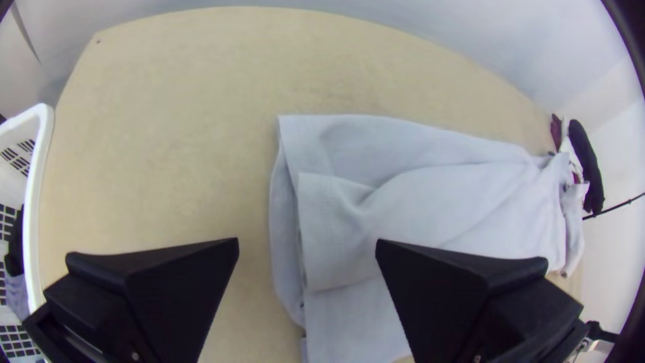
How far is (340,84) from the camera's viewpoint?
200 millimetres

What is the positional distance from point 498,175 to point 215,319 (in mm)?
318

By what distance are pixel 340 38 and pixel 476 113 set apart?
20.7 cm

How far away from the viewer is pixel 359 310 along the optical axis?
136 mm

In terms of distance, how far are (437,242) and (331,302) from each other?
0.096 meters

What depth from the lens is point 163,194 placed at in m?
0.143

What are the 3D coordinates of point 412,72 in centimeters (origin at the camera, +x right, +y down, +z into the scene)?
(12.6, -13.4, 23.1)

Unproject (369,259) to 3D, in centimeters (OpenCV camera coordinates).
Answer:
(4.0, 4.7, 14.0)

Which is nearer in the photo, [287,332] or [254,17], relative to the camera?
[287,332]

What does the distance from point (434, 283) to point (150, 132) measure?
20.3 centimetres

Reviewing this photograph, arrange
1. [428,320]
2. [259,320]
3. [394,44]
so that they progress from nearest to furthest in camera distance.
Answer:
[428,320] < [259,320] < [394,44]

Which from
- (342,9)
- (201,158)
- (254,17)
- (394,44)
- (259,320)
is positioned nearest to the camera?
(259,320)

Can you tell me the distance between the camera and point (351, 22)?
237 mm

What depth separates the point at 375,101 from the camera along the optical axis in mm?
204

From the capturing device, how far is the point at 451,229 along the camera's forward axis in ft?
0.546

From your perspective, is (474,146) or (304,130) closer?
(304,130)

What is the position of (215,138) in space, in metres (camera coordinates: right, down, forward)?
(-0.068, -0.036, 0.162)

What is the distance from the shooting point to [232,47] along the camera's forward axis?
0.189 m

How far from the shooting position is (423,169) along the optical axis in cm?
16.9

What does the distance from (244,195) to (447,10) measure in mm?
506

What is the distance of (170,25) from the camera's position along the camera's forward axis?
185 millimetres

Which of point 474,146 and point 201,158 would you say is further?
point 474,146

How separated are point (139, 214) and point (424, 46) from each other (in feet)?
1.278
